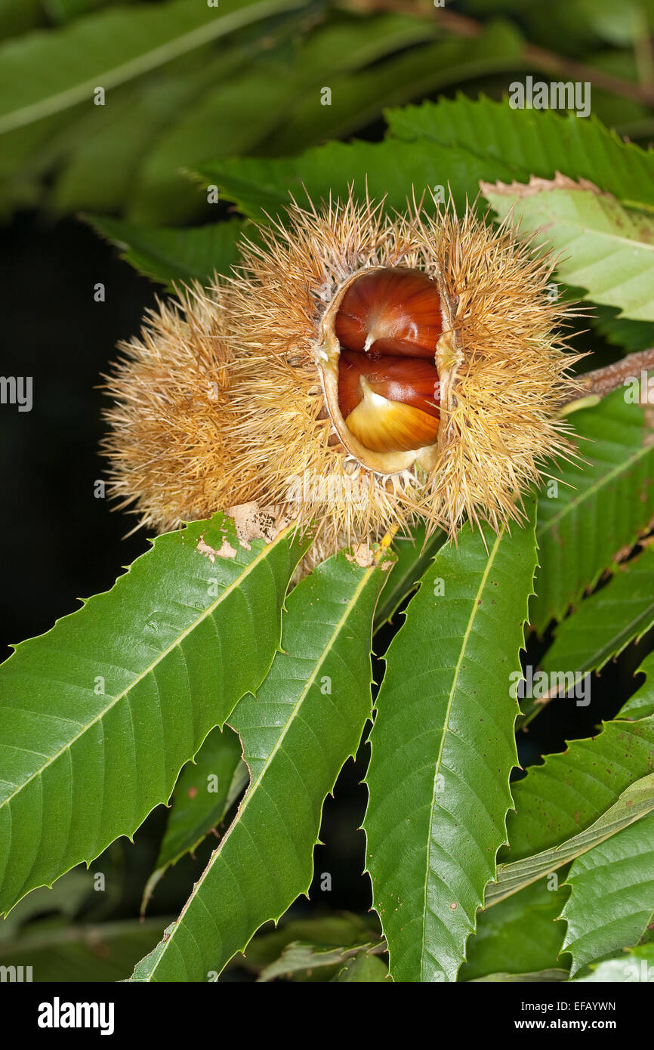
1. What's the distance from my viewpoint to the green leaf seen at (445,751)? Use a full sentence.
The green leaf seen at (445,751) is at a depth of 10.3 inches.
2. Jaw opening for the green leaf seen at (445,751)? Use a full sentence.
The breadth of the green leaf seen at (445,751) is about 1.3 inches.
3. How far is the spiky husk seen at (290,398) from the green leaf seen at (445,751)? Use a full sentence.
The estimated distance from the green leaf seen at (445,751) to the spiky husk seen at (290,398) is 3.5 inches.
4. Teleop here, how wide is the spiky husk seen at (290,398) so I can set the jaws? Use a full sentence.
The span of the spiky husk seen at (290,398) from edge to edge is 3.1 inches.
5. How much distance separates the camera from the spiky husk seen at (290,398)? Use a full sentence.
The spiky husk seen at (290,398) lies at roughly 10.1 inches from the camera.
